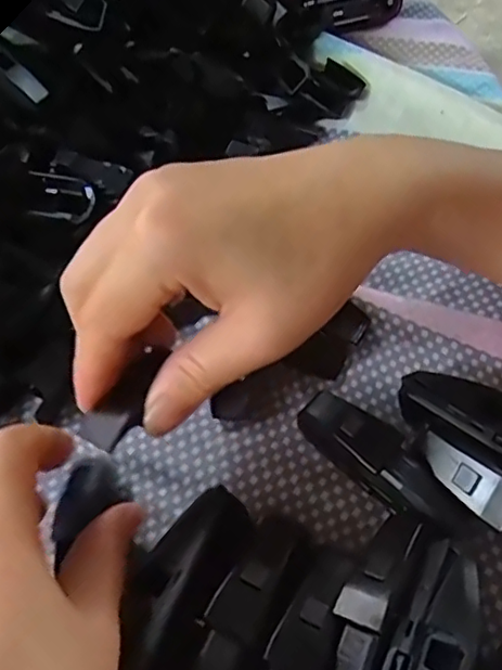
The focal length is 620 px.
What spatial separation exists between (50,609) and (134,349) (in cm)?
8.6

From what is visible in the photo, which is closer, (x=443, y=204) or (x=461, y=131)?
(x=443, y=204)

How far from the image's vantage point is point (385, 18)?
0.401m

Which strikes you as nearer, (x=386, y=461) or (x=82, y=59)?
(x=386, y=461)

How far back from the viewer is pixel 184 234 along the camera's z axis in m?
0.179

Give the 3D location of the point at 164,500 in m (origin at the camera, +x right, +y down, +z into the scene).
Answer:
(-0.033, 0.063, 0.252)

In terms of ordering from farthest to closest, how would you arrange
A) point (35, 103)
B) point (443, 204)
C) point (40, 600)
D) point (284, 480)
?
point (35, 103), point (284, 480), point (443, 204), point (40, 600)

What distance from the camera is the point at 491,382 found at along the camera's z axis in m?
0.256

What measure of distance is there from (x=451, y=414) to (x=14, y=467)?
0.150 m

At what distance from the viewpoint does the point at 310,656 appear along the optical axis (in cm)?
19.8

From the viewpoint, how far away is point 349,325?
0.885ft

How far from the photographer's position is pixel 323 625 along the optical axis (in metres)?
0.202

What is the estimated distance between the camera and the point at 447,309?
276 millimetres

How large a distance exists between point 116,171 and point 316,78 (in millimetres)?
148

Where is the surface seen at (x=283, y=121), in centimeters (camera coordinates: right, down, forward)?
(1.9, -12.3, 34.5)

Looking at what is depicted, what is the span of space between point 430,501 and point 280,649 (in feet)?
0.229

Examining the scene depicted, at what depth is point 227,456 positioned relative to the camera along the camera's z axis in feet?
0.838

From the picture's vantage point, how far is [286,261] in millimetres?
180

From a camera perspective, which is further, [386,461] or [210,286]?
[386,461]

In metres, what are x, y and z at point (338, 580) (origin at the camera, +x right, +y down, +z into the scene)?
(0.030, 0.081, 0.213)

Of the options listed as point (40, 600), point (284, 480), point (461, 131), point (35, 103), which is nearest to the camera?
point (40, 600)

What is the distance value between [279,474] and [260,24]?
262 millimetres

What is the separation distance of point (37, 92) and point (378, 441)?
0.709 ft
